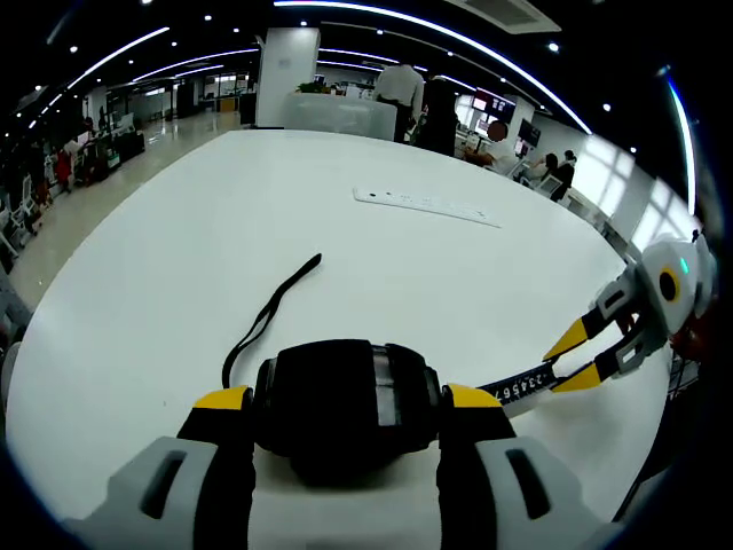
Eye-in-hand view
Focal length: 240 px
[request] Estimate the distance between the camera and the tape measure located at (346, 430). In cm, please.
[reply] 6.9 cm.
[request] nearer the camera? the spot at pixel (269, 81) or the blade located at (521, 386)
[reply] The blade located at (521, 386).
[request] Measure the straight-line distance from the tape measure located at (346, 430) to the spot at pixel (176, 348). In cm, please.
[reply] 15.1 cm.
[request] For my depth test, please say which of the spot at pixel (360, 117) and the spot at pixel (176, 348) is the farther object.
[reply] The spot at pixel (360, 117).
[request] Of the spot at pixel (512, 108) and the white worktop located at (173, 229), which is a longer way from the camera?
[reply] The spot at pixel (512, 108).
